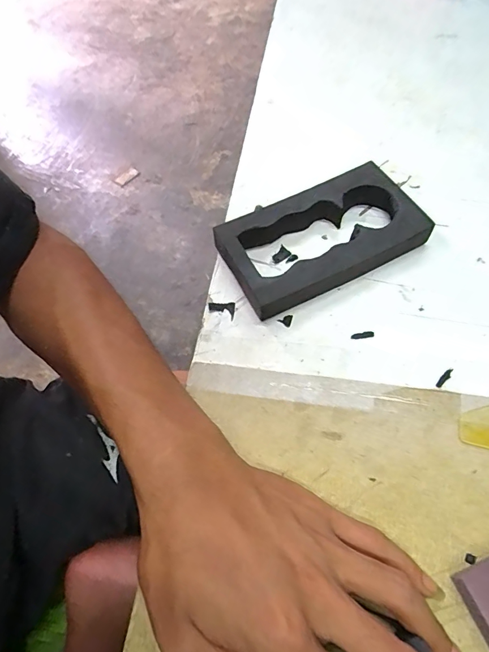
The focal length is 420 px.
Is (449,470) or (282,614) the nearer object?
(282,614)

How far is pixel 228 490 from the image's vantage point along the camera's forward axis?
206 millimetres

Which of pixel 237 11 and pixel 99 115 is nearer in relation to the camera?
pixel 99 115

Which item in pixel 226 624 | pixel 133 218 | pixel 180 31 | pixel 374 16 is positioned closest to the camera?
pixel 226 624

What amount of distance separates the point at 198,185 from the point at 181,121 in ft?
1.30

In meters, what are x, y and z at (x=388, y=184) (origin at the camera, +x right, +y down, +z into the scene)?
(0.112, -0.110, 0.322)

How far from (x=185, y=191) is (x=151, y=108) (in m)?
0.58

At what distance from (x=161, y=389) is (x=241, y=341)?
79mm

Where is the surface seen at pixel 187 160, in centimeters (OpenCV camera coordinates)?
(-19.7, -57.2, 143.5)

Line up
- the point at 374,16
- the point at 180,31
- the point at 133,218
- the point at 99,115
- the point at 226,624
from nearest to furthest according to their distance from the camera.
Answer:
the point at 226,624, the point at 374,16, the point at 133,218, the point at 99,115, the point at 180,31

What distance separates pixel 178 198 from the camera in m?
1.33

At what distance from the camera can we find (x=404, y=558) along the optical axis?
0.21 metres

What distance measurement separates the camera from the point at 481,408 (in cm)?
25.7

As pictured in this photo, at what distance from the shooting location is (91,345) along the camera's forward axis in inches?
9.94

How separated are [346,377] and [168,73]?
184.9cm

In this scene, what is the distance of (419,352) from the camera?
282 mm

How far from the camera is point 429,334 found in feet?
0.94

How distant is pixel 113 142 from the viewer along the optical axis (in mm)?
1553

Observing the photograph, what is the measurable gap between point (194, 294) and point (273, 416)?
2.944 feet

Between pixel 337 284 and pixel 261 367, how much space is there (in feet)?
0.28

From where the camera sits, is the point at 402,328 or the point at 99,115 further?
the point at 99,115

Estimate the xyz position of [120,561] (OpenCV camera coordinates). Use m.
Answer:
(-0.106, 0.200, 0.354)

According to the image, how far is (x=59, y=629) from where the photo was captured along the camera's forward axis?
0.40 m
